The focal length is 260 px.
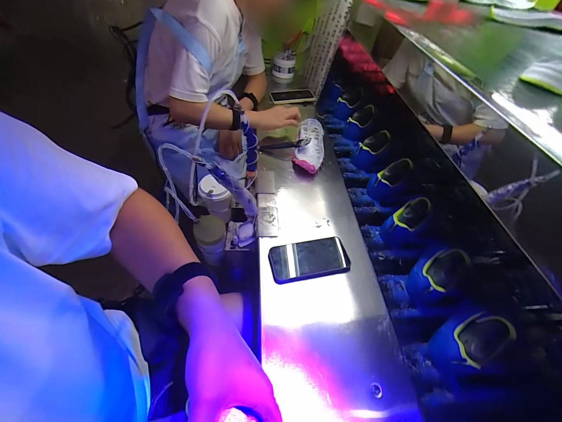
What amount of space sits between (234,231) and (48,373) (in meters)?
0.437

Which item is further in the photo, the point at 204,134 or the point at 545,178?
the point at 204,134

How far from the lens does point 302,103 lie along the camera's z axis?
1049 mm

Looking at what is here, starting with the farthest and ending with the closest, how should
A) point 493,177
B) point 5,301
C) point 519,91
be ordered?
point 493,177
point 519,91
point 5,301

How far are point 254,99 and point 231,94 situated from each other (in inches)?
17.06

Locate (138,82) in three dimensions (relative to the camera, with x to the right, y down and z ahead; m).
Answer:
(-0.466, -0.421, 0.852)

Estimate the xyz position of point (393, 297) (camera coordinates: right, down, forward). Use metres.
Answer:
(0.242, 0.186, 0.557)

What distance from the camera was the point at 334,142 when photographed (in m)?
0.929

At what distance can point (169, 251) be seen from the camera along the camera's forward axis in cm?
34.9

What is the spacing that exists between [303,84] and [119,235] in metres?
1.056

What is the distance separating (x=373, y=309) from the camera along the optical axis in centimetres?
50.5

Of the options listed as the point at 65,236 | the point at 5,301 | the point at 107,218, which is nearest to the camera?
the point at 5,301

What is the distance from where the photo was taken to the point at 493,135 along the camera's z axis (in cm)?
82.4

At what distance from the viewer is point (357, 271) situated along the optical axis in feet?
1.799

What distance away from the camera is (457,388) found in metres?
0.454

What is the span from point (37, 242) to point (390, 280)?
59.1 cm

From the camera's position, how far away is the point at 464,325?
1.514 ft

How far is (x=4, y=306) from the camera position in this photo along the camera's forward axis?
210 millimetres

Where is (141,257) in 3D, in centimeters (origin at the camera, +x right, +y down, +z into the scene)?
(-18.7, 6.2, 34.6)

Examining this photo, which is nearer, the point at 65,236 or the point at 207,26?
the point at 65,236

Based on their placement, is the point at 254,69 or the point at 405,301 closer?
the point at 405,301

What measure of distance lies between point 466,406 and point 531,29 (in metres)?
0.979

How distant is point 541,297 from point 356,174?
1.728 feet
